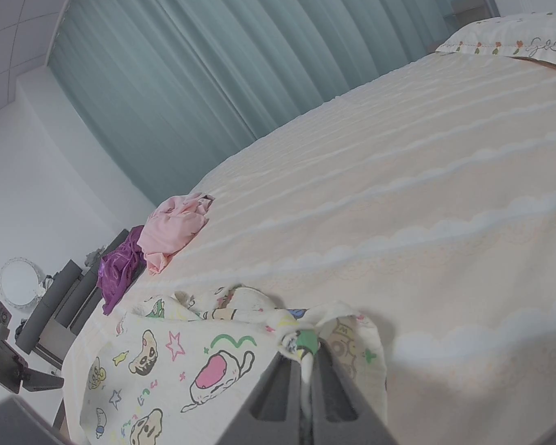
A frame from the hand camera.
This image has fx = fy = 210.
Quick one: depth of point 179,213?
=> 50.1 cm
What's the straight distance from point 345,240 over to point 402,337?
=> 9.5 cm
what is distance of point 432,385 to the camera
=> 6.4 cm
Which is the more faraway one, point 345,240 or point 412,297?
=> point 345,240
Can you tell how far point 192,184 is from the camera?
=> 202.0 cm
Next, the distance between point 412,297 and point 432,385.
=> 5.0 cm
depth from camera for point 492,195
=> 10.7 cm
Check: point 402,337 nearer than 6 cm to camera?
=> no
